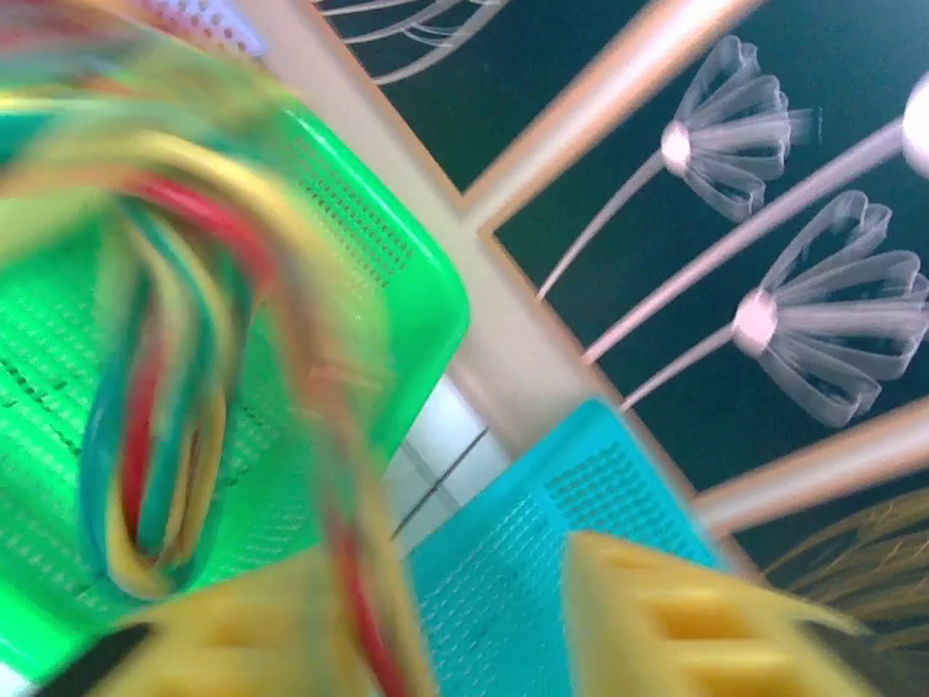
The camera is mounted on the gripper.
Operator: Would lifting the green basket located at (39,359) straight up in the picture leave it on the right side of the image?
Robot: no
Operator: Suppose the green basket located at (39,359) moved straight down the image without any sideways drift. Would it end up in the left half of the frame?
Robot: yes
